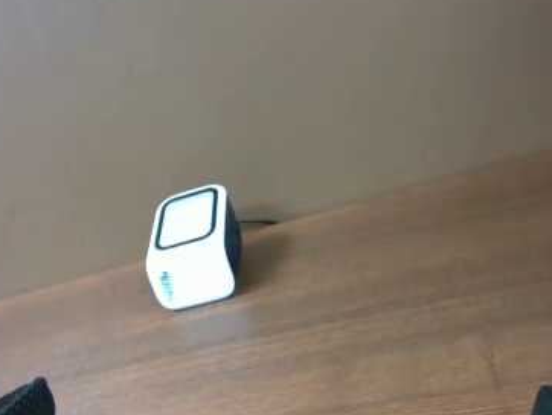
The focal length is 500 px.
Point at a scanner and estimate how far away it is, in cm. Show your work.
Pixel: (194, 247)
Opposite edges: (146, 259), (239, 236)
Apparent span = sqrt((239 - 146)^2 + (259 - 236)^2) = 96 px
Actual span: about 10.2 cm
Distance from the camera = focal length * actual span / apparent span = 500 * 10.2 / 96 = 53.1 cm
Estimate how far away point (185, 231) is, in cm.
53.0
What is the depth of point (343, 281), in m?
0.479
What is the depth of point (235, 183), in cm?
63.0
